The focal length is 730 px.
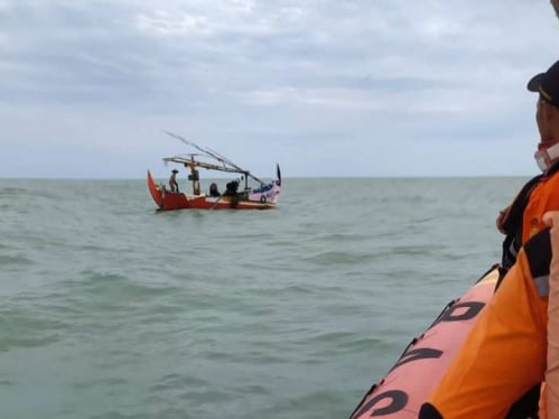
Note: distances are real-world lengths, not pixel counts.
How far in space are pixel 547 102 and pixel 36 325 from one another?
270 inches

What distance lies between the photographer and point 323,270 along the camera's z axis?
467 inches

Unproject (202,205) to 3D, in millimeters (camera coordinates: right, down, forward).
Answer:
(-3014, -152, 28330)

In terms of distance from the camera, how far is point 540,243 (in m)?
1.19

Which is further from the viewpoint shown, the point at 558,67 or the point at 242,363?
the point at 242,363

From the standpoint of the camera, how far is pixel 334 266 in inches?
488

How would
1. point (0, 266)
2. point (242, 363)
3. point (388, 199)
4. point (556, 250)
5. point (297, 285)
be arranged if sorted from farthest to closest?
point (388, 199) → point (0, 266) → point (297, 285) → point (242, 363) → point (556, 250)

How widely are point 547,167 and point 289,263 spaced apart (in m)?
11.0

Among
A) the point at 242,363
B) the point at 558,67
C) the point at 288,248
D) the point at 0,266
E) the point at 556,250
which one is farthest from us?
the point at 288,248

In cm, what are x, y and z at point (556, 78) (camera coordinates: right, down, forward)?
(76, -36, 200)

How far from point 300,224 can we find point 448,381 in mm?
22778

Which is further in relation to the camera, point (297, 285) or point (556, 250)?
point (297, 285)

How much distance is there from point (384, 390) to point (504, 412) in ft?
5.62

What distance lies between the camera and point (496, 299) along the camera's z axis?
1217mm

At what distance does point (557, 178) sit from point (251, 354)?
481 centimetres

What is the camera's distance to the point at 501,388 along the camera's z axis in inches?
48.4

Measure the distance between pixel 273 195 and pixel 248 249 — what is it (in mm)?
15128

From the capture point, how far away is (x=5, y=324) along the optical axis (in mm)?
7772

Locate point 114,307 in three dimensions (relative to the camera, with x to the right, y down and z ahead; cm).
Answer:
(-202, 121, 893)

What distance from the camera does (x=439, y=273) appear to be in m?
11.3

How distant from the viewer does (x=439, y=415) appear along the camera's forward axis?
4.15 ft

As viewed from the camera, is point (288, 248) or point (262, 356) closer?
point (262, 356)

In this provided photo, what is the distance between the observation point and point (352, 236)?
718 inches
